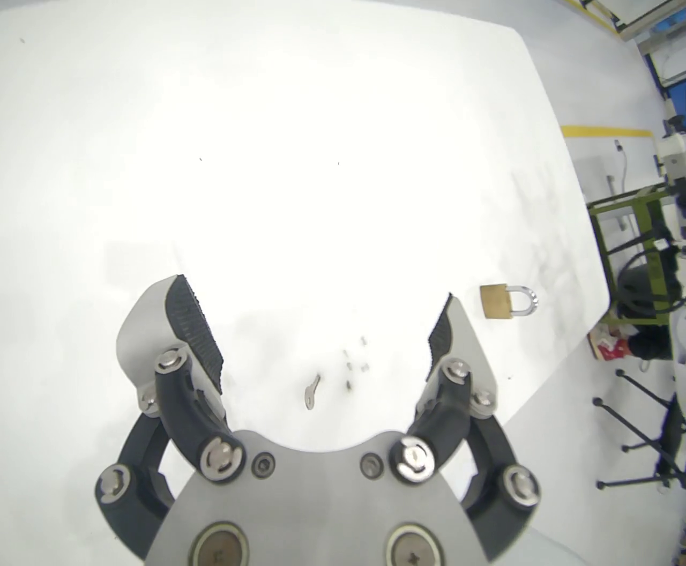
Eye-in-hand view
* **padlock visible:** Y
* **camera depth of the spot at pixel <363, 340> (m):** 0.258
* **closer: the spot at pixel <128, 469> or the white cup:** Not in the image
